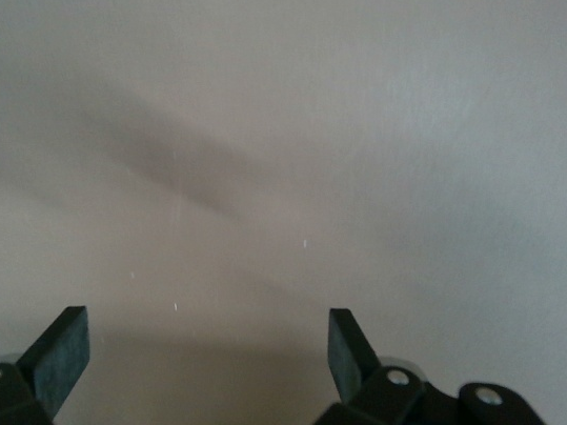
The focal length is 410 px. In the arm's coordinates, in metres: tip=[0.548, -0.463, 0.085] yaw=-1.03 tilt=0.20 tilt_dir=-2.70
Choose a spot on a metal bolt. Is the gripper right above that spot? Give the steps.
Metal bolt: at (486, 393)
Where the gripper would land: (219, 235)
Gap right in the picture ≈ 0.070 m
Gap up in the picture ≈ 0.030 m (measured in the arm's xy plane; from this camera angle, the point appears below the landing spot)
Picture right, in the arm's axes = (cos(yaw), sin(yaw)) = (cos(-1.03), sin(-1.03)) = (0.515, -0.857)
Picture up, in the arm's axes = (-sin(yaw), cos(yaw)) = (0.857, 0.515)
Move = gap right · picture right + gap up · picture up = 0.070 · (0.515, -0.857) + 0.030 · (0.857, 0.515) = (0.062, -0.045) m
Goal = tip + move = (0.548, -0.463) + (0.062, -0.045) = (0.610, -0.508) m
Length of the move = √(0.062² + (-0.045)²) = 0.077 m
Lined up (within 0.02 m)? 0.077 ≥ 0.02, so no
